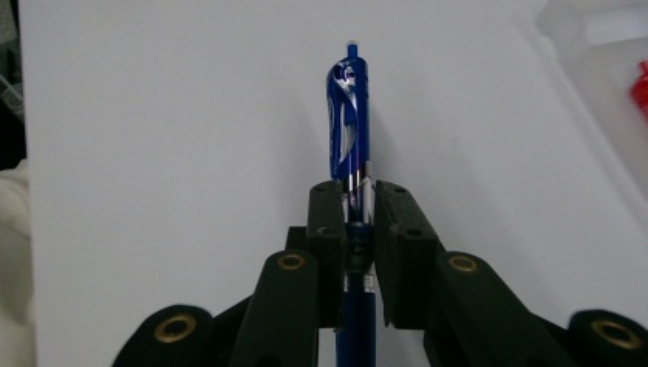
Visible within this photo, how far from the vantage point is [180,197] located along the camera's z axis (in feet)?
0.516

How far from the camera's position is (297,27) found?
19.9 centimetres

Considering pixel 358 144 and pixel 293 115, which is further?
pixel 293 115

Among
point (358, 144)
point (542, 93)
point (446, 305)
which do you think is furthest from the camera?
point (542, 93)

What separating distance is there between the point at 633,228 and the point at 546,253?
0.134 feet

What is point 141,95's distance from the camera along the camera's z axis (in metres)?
0.182

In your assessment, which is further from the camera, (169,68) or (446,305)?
(169,68)

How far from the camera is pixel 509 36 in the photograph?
0.191 m

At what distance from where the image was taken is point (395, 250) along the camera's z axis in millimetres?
74

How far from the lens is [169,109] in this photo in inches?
7.00

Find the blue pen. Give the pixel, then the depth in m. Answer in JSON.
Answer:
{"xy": [348, 120], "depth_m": 0.110}

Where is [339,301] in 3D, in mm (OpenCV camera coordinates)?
(4, 27, 76)

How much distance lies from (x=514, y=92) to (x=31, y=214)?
0.246 metres

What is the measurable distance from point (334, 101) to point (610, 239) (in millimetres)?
132

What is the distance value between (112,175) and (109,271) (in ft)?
0.154

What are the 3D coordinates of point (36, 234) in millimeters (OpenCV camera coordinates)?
(-131, 23, 152)

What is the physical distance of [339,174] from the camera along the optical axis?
11.0 centimetres

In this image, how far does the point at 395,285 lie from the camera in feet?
0.241
